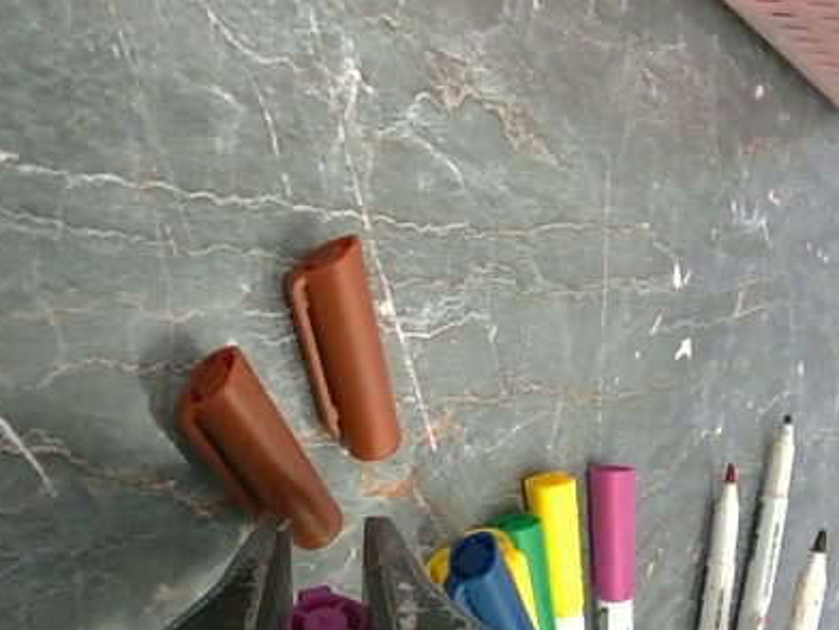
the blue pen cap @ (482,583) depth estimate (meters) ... 0.17
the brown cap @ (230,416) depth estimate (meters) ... 0.13
